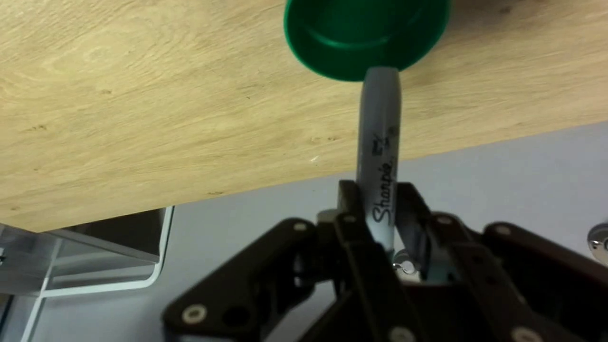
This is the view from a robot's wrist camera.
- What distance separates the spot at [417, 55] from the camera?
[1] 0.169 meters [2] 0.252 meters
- [1] 0.169 meters
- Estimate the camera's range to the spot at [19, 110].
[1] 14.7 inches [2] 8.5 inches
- [1] 14.7 inches
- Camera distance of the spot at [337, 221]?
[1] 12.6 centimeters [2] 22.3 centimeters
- [1] 12.6 centimeters
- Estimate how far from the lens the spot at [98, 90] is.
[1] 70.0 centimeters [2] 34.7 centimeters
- [2] 34.7 centimeters
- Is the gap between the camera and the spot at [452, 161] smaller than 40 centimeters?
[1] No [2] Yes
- [1] No
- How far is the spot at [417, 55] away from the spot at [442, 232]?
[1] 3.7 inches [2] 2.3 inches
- [1] 3.7 inches
